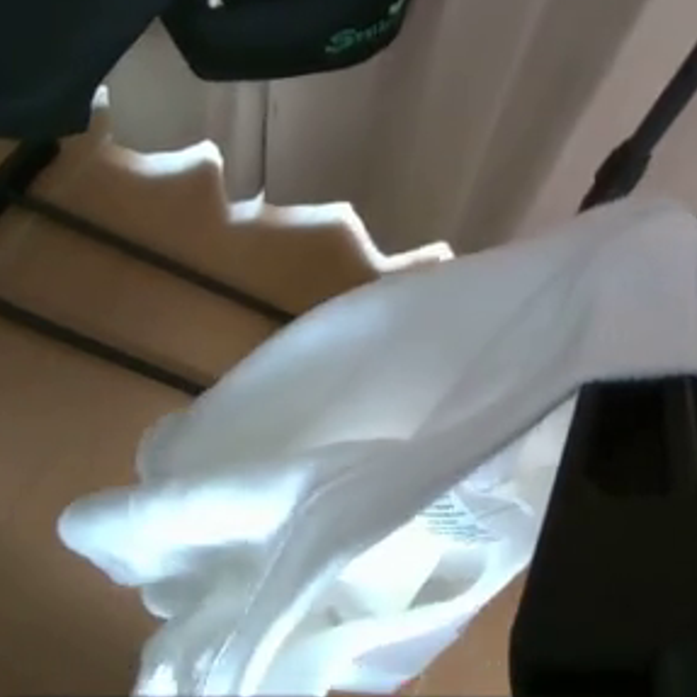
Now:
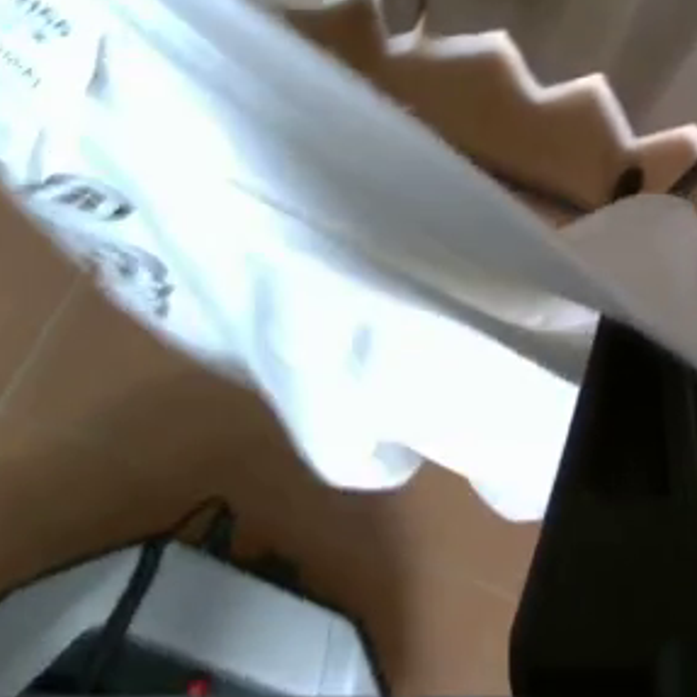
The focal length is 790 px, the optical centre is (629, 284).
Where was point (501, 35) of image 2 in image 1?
[344, 207]
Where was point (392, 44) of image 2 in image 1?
[233, 212]
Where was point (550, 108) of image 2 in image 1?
[392, 274]
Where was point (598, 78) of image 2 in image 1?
[441, 247]
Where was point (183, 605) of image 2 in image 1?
out of view
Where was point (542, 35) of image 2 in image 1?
[382, 203]
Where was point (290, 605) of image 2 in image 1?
out of view
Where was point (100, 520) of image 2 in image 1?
out of view
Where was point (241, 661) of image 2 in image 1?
out of view
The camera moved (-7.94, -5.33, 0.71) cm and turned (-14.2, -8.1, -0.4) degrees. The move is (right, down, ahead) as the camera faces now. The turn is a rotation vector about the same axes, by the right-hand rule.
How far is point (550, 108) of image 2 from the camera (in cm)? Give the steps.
Same point in image 1: (392, 274)
Lens distortion: small
Corrected for the turn = (392, 274) rotated by (14.2, 8.1, 0.4) degrees = (505, 75)
Parallax in x = 505 - 550 = -45 px
Pixels from centre = 505 - 629 = -124 px
Depth = (focal length * move right - pixels from centre * move ahead) / parallax = (790 * (-7.94) - (-124) * 0.71) / (-45) = (-6272.6 - (-88.04)) / (-45) = -6184.56 / (-45) = 137.4 cm
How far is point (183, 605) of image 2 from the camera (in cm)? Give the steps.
Same point in image 1: out of view, so can't triangulate
Estimated depth: about 85.4 cm
